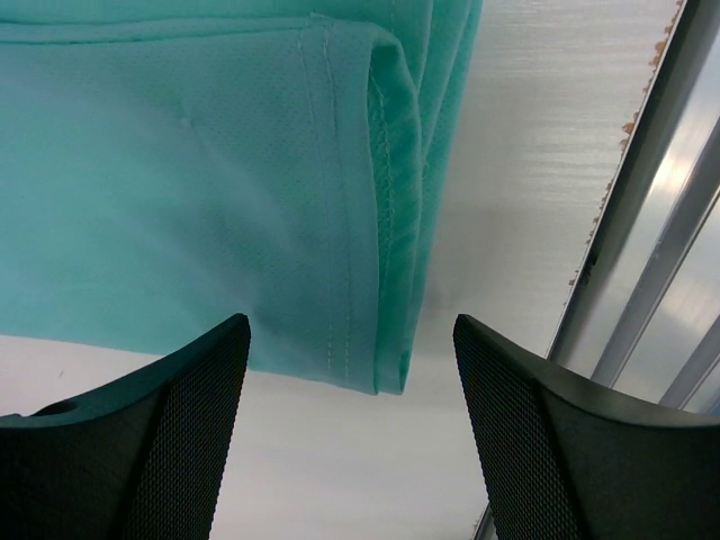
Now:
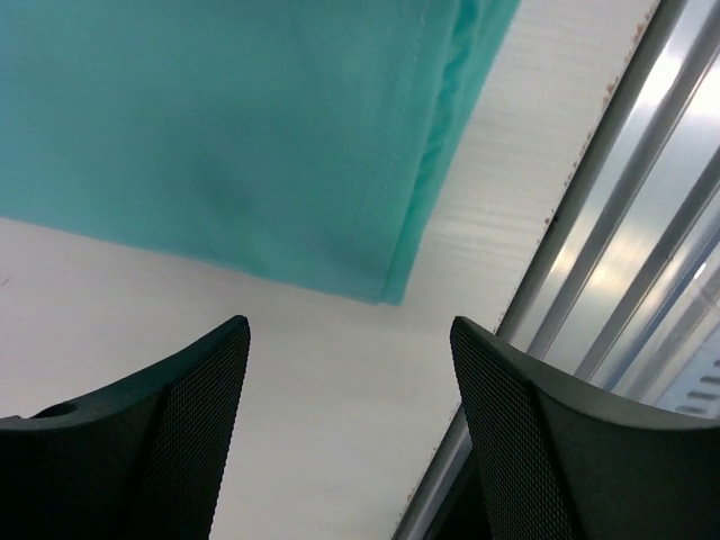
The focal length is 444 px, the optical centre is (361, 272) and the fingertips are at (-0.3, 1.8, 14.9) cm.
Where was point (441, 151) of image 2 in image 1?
[413, 240]
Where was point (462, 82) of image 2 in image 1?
[419, 164]
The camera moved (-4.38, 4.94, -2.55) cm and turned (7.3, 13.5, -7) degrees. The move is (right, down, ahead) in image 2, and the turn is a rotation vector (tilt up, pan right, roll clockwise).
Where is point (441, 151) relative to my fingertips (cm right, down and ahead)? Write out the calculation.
In image 1: (413, 240)
Lens distortion: small
Corrected for the turn = (413, 240) rotated by (-7.3, -13.5, 7) degrees = (308, 297)
Disparity in y = 297 - 151 = 146 px
Pixels from centre = 297 - 272 = 25 px
Depth = (focal length * move down - pixels from centre * move ahead) / disparity = (444 * 4.94 - 25 * (-2.55)) / 146 = (2193.36 - (-63.75)) / 146 = 2257.11 / 146 = 15.5 cm
Right of the camera = (x - centre x) * depth / focal length = (441 - 361) * 15.5 / 444 = 2.8 cm
Down from the camera = (y - centre y) * depth / focal length = (151 - 272) * 15.5 / 444 = -4.2 cm
Offset = (right, down, depth) - fingertips = (2.8, -4.2, 15.5) - (-0.3, 1.8, 14.9) = (3.1, -6.0, 0.6) cm
If I closed now, would that point be between the fingertips? no
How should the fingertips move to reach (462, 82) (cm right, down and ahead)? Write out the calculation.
In image 1: (419, 164)
Lens distortion: small
Corrected for the turn = (419, 164) rotated by (-7.3, -13.5, 7) degrees = (323, 224)
Disparity in y = 224 - 82 = 142 px
Pixels from centre = 224 - 272 = -48 px
Depth = (focal length * move down - pixels from centre * move ahead) / disparity = (444 * 4.94 - (-48) * (-2.55)) / 142 = (2193.36 - 122.4) / 142 = 2070.96 / 142 = 14.6 cm
Right of the camera = (x - centre x) * depth / focal length = (462 - 361) * 14.6 / 444 = 3.3 cm
Down from the camera = (y - centre y) * depth / focal length = (82 - 272) * 14.6 / 444 = -6.2 cm
Offset = (right, down, depth) - fingertips = (3.3, -6.2, 14.6) - (-0.3, 1.8, 14.9) = (3.6, -8.0, -0.3) cm
If I closed now, would that point be between the fingertips? no
